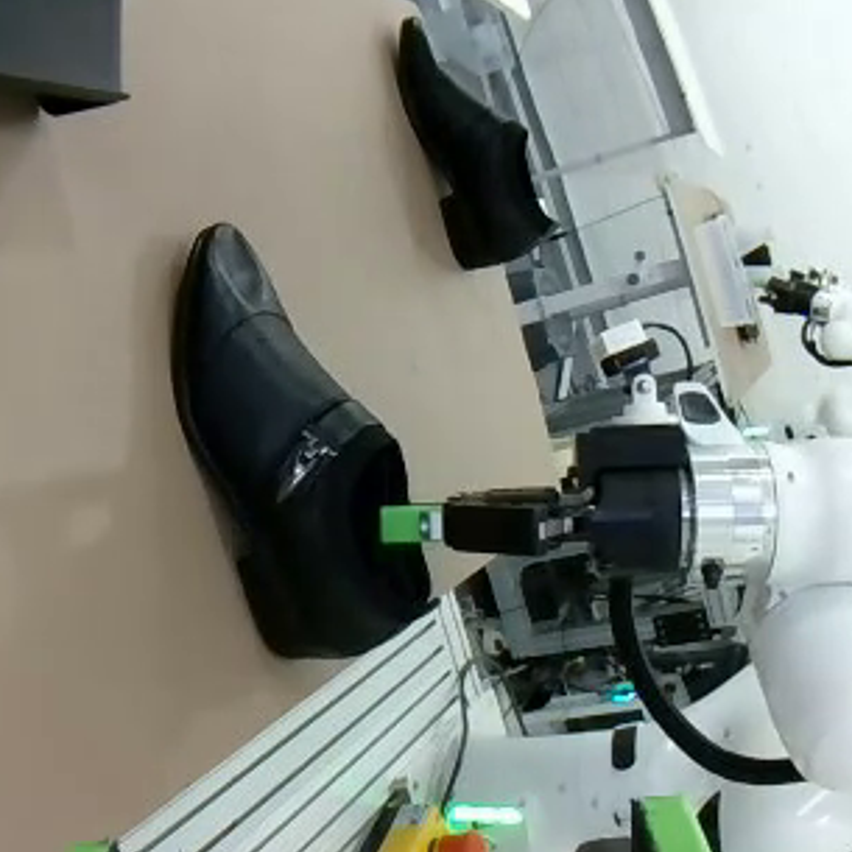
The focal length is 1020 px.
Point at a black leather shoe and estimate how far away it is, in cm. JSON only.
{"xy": [300, 465], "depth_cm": 56.3}
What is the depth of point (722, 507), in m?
0.556
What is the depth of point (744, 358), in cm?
264.2
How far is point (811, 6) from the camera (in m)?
3.475
